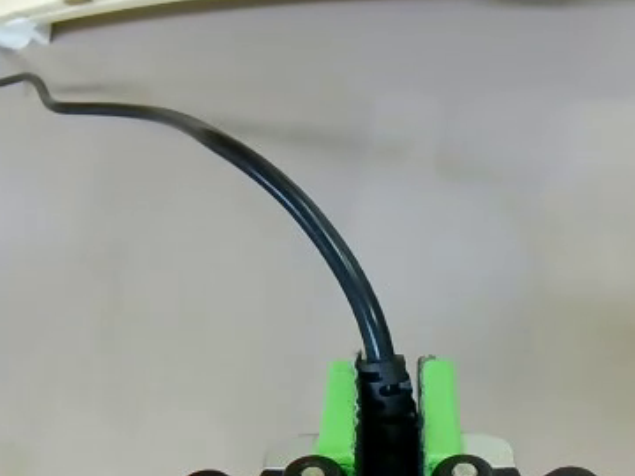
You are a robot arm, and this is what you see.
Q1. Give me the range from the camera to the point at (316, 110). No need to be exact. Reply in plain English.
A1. Seen from the camera, the point at (316, 110) lies at a depth of 39 centimeters.

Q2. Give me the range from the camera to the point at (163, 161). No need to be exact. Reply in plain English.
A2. Seen from the camera, the point at (163, 161) lies at a depth of 44 centimeters.

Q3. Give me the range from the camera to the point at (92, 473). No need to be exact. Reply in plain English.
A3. Seen from the camera, the point at (92, 473) lies at a depth of 47 centimeters.

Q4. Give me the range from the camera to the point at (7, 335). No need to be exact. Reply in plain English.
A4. Seen from the camera, the point at (7, 335) lies at a depth of 51 centimeters.

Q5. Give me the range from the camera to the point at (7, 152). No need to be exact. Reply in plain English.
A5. Seen from the camera, the point at (7, 152) lies at a depth of 51 centimeters.

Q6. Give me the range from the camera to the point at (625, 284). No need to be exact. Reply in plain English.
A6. Seen from the camera, the point at (625, 284) lies at a depth of 32 centimeters.

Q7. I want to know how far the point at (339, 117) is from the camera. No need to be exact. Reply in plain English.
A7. The z-distance from the camera to the point at (339, 117) is 38 centimeters.

